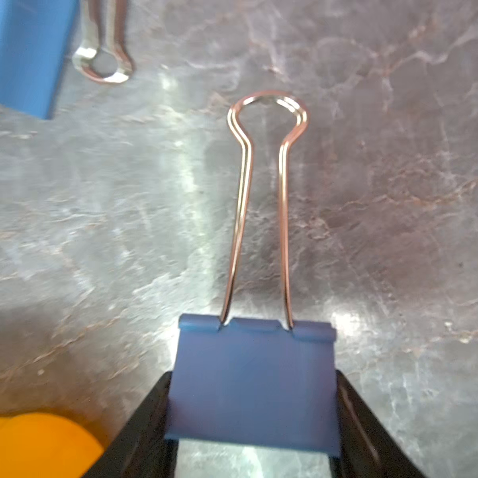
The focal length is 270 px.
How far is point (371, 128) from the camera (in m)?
0.113
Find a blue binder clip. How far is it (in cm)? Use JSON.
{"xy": [266, 399], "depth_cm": 7.9}
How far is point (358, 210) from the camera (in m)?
0.119
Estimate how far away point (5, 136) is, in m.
0.125
